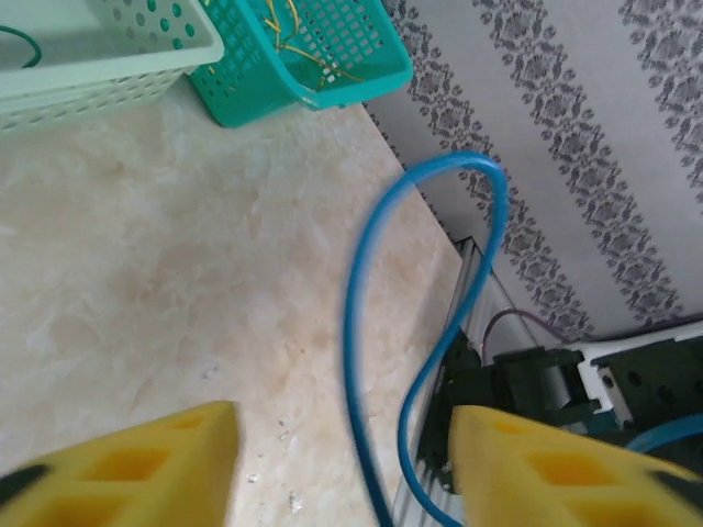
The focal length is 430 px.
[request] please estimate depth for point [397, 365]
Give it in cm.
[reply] Approx. 46.1 centimeters
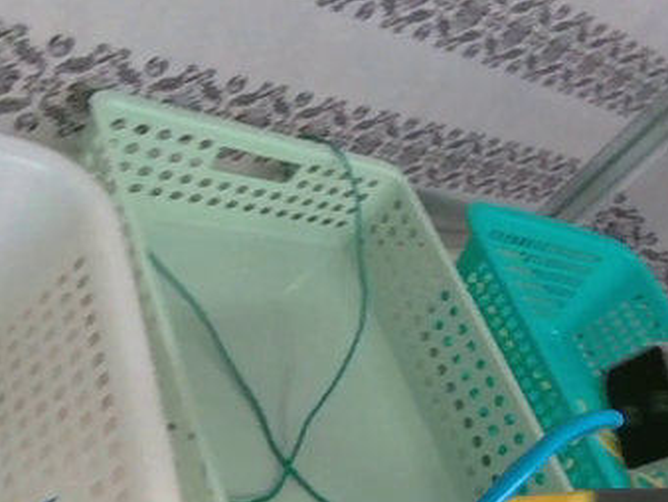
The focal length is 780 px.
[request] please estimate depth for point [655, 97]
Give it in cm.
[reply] Approx. 80.2 centimeters
